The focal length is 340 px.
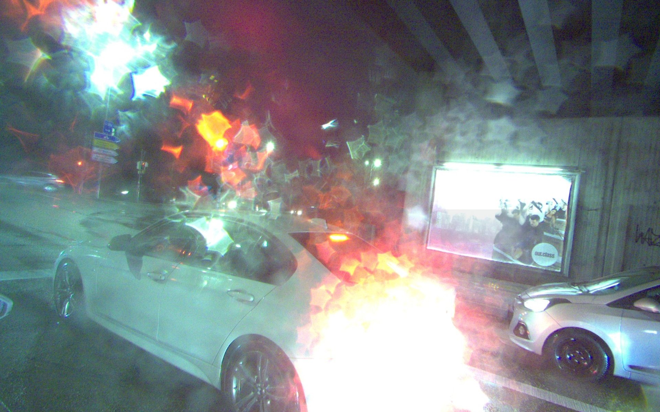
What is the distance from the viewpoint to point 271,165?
74918 millimetres

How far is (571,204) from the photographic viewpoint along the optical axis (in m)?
9.05

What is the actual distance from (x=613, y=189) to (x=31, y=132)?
6730 cm

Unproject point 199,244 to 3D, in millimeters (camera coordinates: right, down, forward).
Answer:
(-1505, 318, 3856)

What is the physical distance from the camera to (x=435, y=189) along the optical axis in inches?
424

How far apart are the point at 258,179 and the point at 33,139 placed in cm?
3456

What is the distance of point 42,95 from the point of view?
54863 mm

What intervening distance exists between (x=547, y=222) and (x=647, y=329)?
20.5ft

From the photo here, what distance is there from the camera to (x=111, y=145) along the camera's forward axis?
975 inches

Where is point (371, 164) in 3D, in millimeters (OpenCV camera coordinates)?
(4263, -5254, 36306)

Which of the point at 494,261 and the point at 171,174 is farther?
the point at 171,174

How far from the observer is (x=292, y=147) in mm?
29336

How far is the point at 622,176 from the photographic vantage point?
8695 millimetres

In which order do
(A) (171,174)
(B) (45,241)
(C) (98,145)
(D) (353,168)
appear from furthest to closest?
1. (A) (171,174)
2. (D) (353,168)
3. (C) (98,145)
4. (B) (45,241)

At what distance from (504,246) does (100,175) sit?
5193 cm

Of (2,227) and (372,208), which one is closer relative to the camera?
(2,227)

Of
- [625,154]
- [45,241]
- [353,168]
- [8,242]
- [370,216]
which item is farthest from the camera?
[353,168]

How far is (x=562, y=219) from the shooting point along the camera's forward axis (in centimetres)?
913

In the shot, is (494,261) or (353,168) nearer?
(494,261)

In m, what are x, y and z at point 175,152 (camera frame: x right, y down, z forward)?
(-18.91, -7.38, 41.21)

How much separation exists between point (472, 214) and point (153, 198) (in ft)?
91.9

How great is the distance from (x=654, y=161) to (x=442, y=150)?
16.9 feet

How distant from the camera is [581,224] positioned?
9.02m
